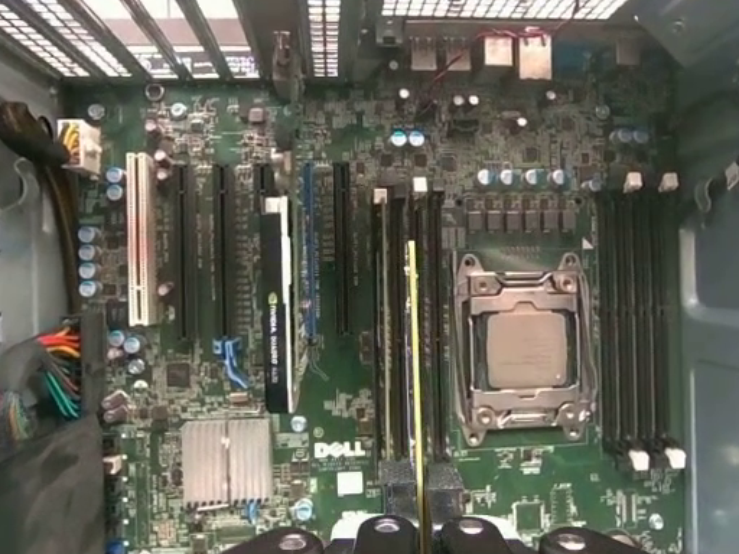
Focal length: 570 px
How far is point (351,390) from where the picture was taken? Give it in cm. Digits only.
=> 30.4
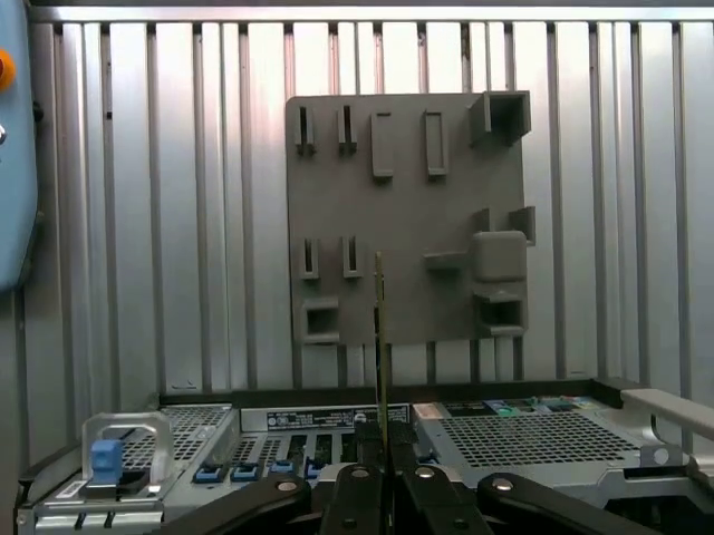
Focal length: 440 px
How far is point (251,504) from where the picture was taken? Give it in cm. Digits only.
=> 9.6
